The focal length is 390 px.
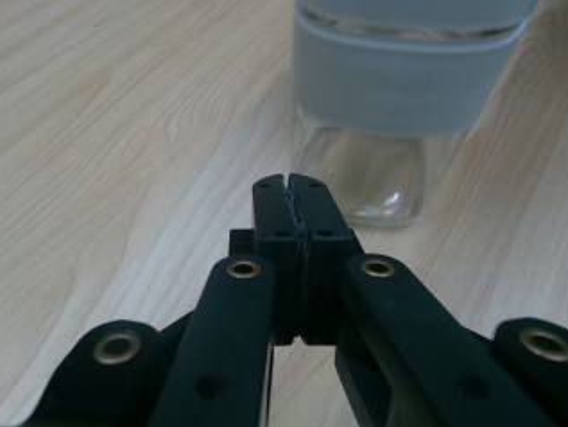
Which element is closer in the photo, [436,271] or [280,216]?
[280,216]

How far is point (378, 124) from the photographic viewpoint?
13.8cm

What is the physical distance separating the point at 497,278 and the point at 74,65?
30.4 cm

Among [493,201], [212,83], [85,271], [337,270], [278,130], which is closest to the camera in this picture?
[337,270]

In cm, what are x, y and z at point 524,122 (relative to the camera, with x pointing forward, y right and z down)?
(24.0, 14.2, -5.4)

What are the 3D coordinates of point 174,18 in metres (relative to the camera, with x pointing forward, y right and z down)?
(0.308, -0.089, -0.158)

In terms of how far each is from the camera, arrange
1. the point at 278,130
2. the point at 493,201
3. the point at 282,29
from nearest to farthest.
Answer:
the point at 493,201, the point at 278,130, the point at 282,29

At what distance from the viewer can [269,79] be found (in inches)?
10.42

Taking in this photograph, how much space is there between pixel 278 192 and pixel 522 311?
134mm

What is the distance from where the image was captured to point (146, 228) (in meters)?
0.199

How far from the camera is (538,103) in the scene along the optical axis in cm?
24.9

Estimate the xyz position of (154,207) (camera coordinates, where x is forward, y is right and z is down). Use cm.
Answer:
(20.7, -7.0, -0.3)

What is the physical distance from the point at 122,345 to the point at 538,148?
246 mm

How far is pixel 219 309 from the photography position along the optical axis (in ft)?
0.216

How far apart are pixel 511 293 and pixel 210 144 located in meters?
0.173

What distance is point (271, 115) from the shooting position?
0.803 ft

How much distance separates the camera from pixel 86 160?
0.739ft

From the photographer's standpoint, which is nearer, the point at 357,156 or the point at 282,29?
the point at 357,156

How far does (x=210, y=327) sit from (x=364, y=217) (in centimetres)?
15.0

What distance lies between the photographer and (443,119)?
13.5 centimetres

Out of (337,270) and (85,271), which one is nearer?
(337,270)

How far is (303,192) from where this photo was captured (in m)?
0.107

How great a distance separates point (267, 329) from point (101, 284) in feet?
0.487
